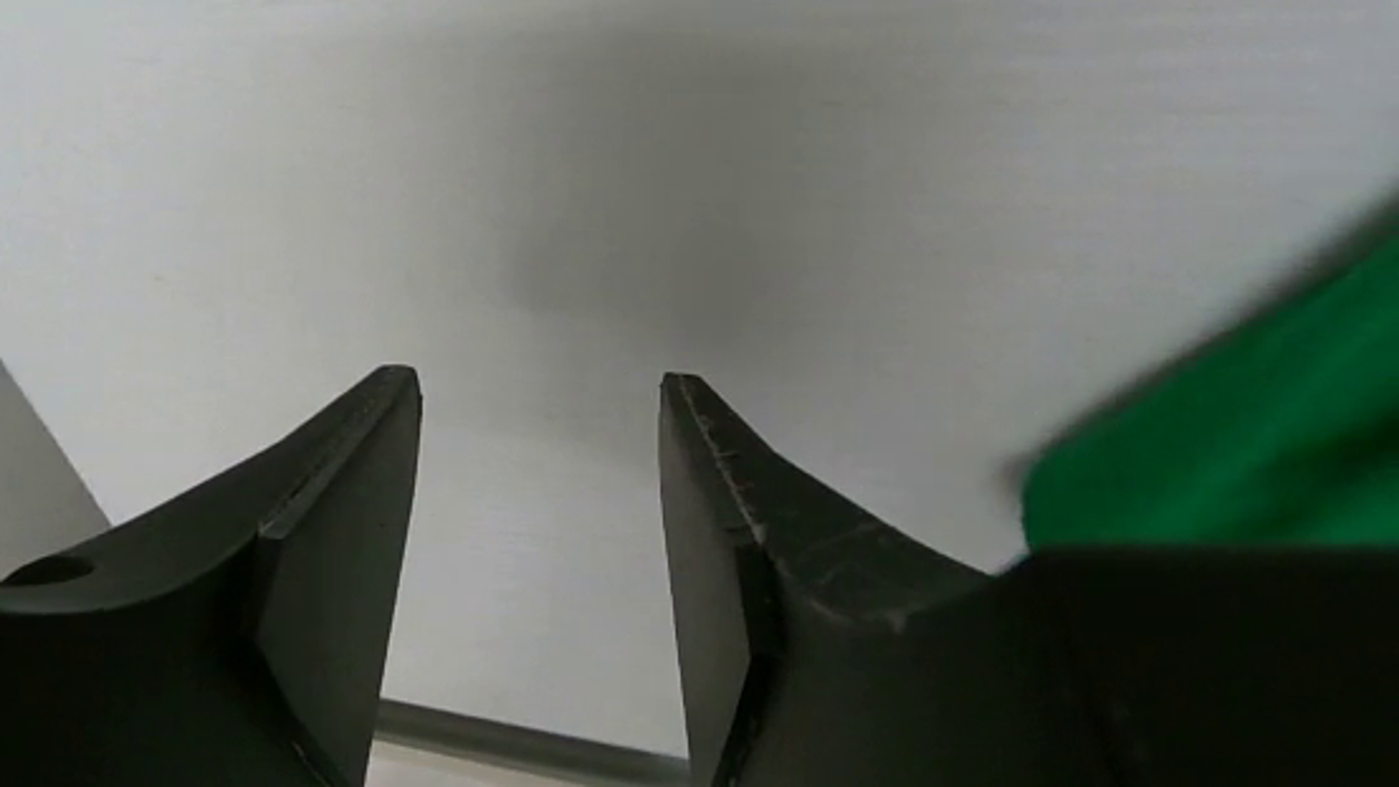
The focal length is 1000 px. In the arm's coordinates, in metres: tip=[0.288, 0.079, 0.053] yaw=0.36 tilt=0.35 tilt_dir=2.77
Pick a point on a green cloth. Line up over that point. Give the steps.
Green cloth: at (1266, 441)
Spot straight below the gripper: (607, 229)
Offset right in the picture ≈ 0.117 m
Offset up in the picture ≈ -0.019 m
Picture right, in the arm's axes = (cos(yaw), sin(yaw)) = (cos(0.36), sin(0.36)) = (0.936, 0.352)
Picture up, in the arm's axes = (-sin(yaw), cos(yaw)) = (-0.352, 0.936)
Move = offset right × picture right + offset up × picture up = 0.117 × (0.936, 0.352) + (-0.019) × (-0.352, 0.936) = (0.116, 0.023) m
Target = tip + move = (0.288, 0.079) + (0.116, 0.023) = (0.404, 0.102) m
Distance to move = √(0.116² + 0.023²) = 0.118 m
Lined up already (within 0.02 m)? 0.118 ≥ 0.02, so no
